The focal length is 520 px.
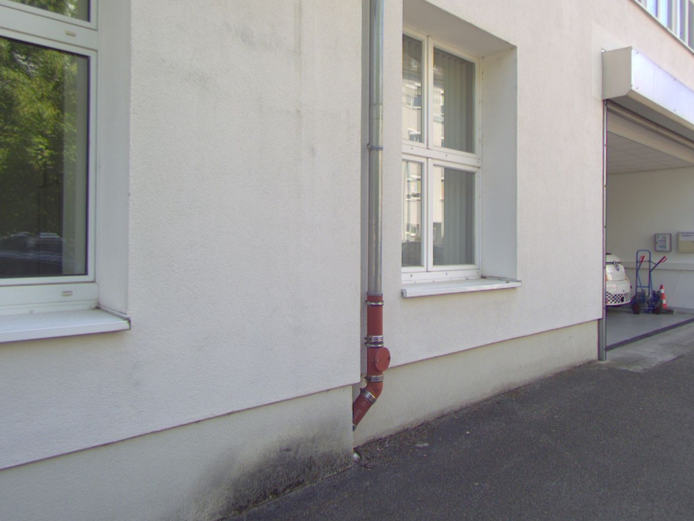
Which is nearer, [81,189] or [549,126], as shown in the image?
[81,189]

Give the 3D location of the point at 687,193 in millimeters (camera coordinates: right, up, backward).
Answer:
(7250, 1401, -11521)

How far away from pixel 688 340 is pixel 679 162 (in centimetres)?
480

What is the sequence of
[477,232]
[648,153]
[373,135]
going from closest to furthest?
[373,135] → [477,232] → [648,153]

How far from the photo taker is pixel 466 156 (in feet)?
17.4

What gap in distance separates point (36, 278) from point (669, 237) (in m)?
12.5

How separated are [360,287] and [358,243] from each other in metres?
0.30

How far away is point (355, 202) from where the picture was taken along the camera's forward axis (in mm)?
3502

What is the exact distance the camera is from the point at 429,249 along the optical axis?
494cm

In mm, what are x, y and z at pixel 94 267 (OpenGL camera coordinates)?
(-1340, -33, -2692)

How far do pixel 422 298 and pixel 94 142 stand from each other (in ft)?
8.69

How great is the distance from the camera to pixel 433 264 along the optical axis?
16.5 feet

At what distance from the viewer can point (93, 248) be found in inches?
106

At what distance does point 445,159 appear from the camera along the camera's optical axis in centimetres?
510

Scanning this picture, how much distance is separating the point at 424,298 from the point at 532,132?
7.67 feet

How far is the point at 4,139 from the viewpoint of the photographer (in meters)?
2.34

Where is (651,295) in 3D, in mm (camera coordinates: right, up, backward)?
(6241, -674, -11132)

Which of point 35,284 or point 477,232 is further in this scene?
point 477,232

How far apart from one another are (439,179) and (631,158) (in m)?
7.19

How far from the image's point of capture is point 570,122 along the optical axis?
602cm

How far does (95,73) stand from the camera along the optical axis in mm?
2598

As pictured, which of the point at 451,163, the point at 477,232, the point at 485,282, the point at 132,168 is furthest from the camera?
the point at 477,232

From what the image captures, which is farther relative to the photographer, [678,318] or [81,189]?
[678,318]
